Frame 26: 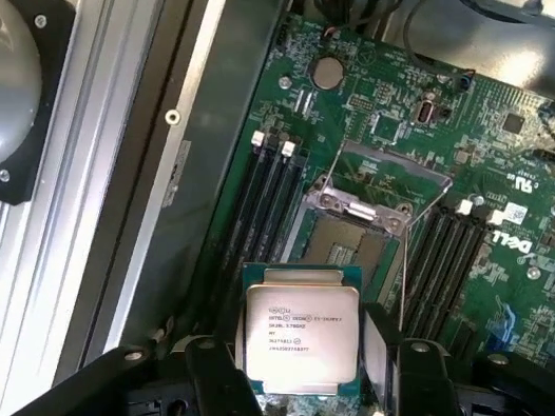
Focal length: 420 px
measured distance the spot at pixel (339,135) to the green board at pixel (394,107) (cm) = 3.9
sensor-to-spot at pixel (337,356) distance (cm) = 14.0
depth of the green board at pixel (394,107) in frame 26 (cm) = 26.7
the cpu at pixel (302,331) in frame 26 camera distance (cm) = 14.1
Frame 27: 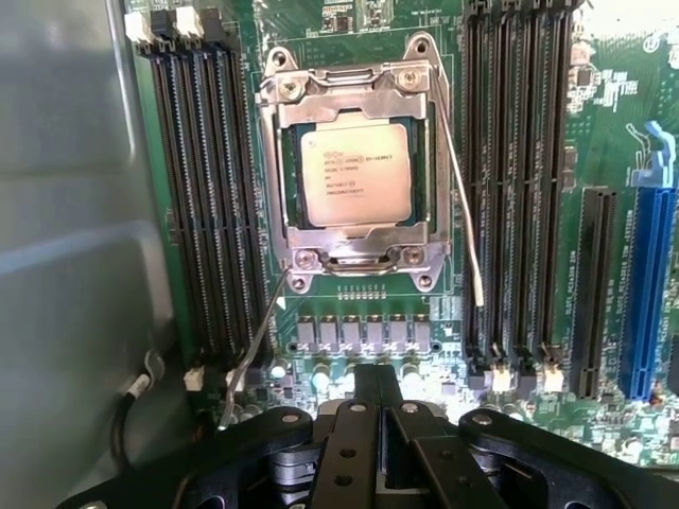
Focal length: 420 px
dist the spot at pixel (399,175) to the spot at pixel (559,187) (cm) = 6.2
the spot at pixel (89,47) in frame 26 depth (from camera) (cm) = 30.1
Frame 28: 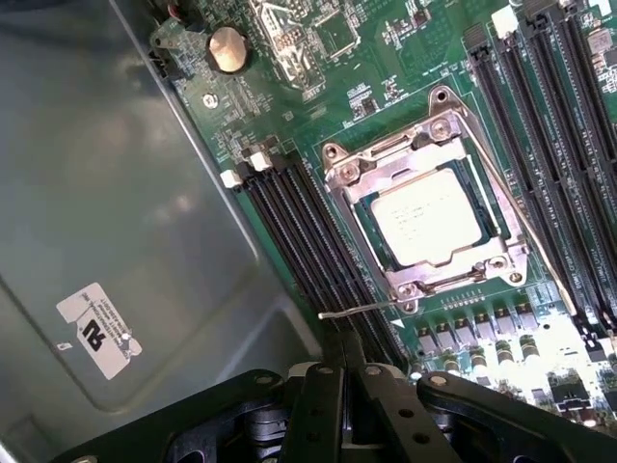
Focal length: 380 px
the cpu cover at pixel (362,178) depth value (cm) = 18.2
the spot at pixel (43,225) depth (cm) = 12.2
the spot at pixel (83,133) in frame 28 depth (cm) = 14.7
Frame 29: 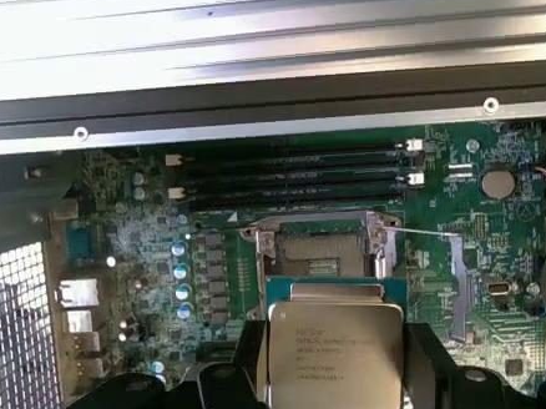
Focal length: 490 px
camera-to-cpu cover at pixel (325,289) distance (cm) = 15.0
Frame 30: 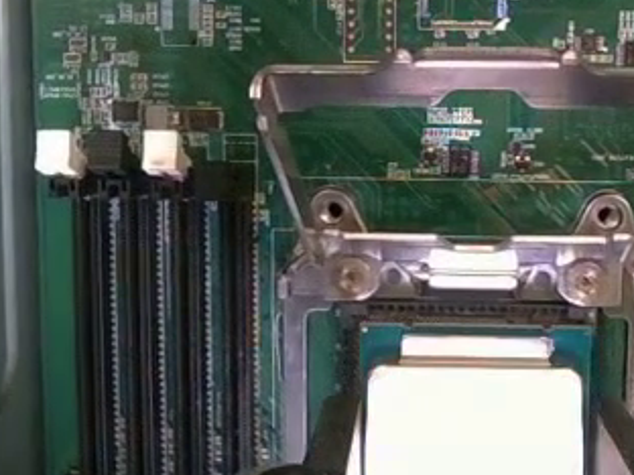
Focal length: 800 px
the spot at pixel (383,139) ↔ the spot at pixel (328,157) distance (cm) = 1.2
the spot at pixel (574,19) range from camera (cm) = 15.1
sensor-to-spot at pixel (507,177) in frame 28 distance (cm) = 16.6
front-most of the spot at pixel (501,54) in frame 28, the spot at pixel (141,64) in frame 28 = spot at pixel (501,54) in frame 28
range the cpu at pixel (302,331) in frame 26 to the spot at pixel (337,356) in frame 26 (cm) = 1.4
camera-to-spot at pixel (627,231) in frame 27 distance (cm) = 16.6
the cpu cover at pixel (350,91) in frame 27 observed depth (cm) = 16.0
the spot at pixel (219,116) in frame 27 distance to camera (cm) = 17.0
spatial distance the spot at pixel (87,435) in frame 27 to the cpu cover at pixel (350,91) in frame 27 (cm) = 16.1
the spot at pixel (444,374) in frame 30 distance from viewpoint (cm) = 14.2
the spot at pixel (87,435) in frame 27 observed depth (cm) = 15.0
